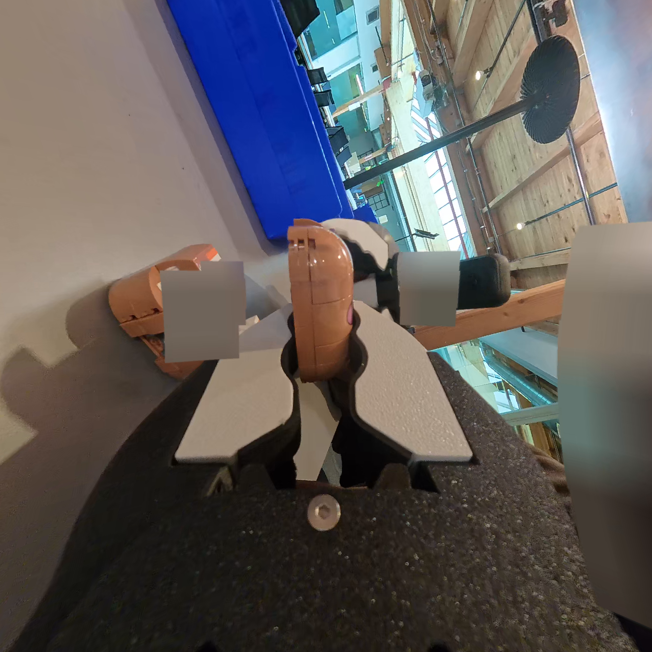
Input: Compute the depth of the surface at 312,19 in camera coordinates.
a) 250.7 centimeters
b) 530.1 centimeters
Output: a)
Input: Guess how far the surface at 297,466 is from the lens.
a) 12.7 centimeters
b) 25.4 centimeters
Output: b)
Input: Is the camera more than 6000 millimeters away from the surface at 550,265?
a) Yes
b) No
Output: b)
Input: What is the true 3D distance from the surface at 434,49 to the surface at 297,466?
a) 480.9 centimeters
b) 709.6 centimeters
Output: b)
